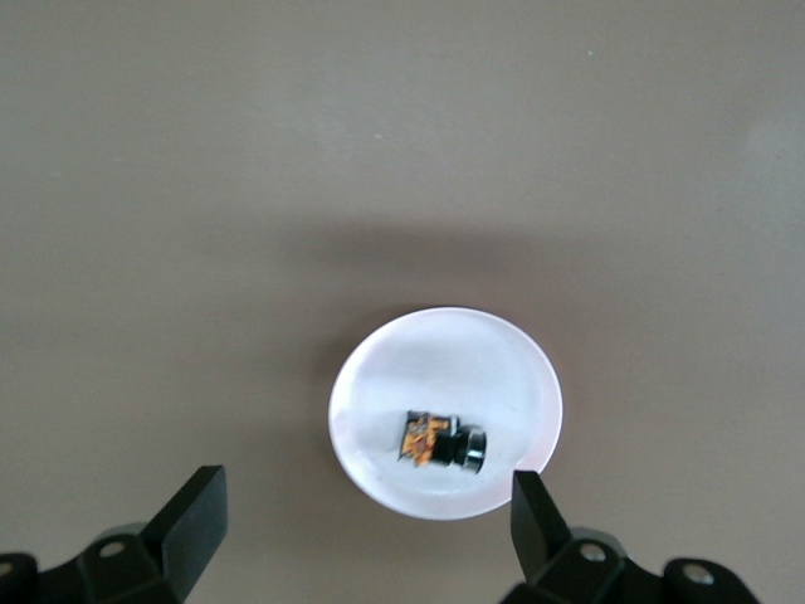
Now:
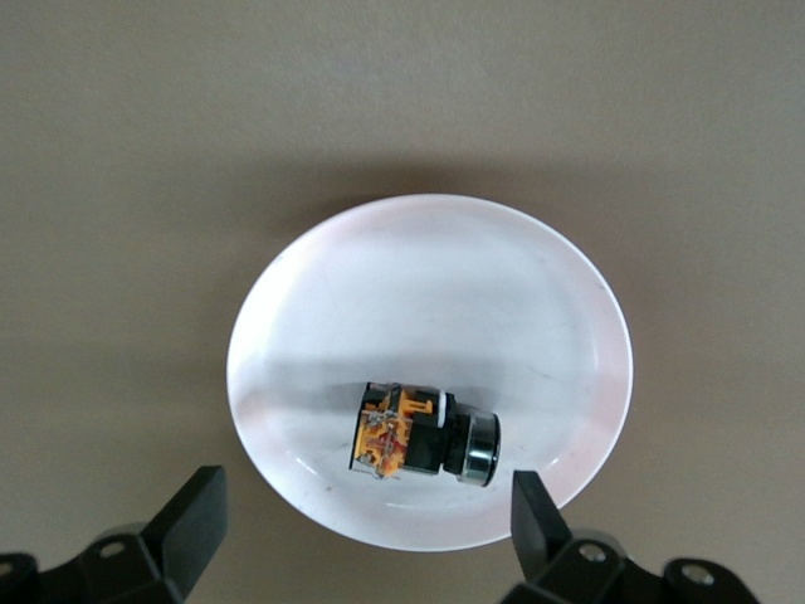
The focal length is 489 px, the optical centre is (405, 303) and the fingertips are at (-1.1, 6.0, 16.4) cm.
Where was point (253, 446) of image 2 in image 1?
[339, 448]
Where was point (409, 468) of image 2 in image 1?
[433, 461]
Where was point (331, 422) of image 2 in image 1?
[385, 433]
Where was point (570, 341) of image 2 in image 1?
[528, 390]
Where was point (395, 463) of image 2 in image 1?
[425, 457]
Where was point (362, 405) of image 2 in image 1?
[407, 423]
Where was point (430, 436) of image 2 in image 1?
[446, 442]
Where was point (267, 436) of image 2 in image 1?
[347, 441]
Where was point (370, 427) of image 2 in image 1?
[412, 435]
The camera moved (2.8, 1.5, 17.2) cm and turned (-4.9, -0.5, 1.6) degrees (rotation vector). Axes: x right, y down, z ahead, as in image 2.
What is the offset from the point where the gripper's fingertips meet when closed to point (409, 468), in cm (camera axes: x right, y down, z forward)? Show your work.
In image 1: (433, 461)
Lens distortion: small
With the camera's turn undone = (433, 461) rotated by (4.9, 0.5, -1.6) degrees = (440, 415)
Disparity in y = 415 - 468 = -53 px
Pixels from centre = 415 - 303 = 112 px
Depth = (focal length × move down - pixels from centre × move ahead) / disparity = (489 × 1.5 - 112 × 17.2) / (-53) = (733.5 - 1926.4) / (-53) = -1192.9 / (-53) = 22.5 cm
Right of the camera = (x - centre x) × depth / focal length = (409 - 405) × 22.5 / 489 = 0.2 cm
Down from the camera = (y - centre y) × depth / focal length = (468 - 303) × 22.5 / 489 = 7.6 cm
From the fingertips = (right, down, depth) - fingertips = (0.2, 7.6, 22.5) - (-1.1, 6.0, 16.4) = (1.3, 1.6, 6.1) cm
Between the fingers? no
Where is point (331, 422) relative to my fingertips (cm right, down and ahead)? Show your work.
In image 1: (385, 433)
Lens distortion: small
With the camera's turn undone = (385, 433) rotated by (4.9, 0.5, -1.6) degrees = (393, 390)
Disparity in x = 393 - 331 = 62 px
Pixels from centre = 393 - 405 = -12 px
Depth = (focal length × move right - pixels from centre × move ahead) / disparity = (489 × 2.8 - (-12) × 17.2) / 62 = (1369.2 - (-206.4)) / 62 = 1575.6 / 62 = 25.4 cm
Right of the camera = (x - centre x) × depth / focal length = (331 - 405) × 25.4 / 489 = -3.8 cm
Down from the camera = (y - centre y) × depth / focal length = (422 - 303) × 25.4 / 489 = 6.2 cm
From the fingertips = (right, down, depth) - fingertips = (-3.8, 6.2, 25.4) - (-1.1, 6.0, 16.4) = (-2.7, 0.2, 9.0) cm
Between the fingers? no
